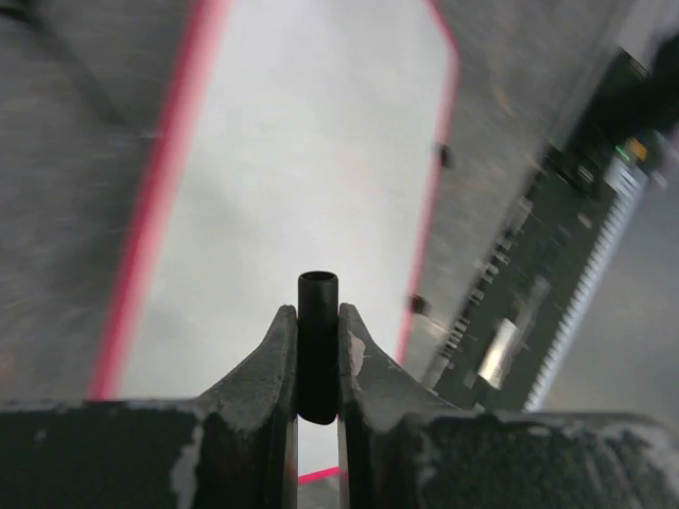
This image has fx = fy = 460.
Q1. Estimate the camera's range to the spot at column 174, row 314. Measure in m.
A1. 0.213 metres

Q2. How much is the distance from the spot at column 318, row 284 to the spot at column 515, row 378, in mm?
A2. 445 millimetres

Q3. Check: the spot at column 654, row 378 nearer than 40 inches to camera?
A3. Yes

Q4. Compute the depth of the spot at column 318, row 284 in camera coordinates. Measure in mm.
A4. 118 millimetres

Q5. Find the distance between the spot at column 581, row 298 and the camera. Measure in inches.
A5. 21.2 inches

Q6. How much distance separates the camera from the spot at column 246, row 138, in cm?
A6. 24.7 centimetres

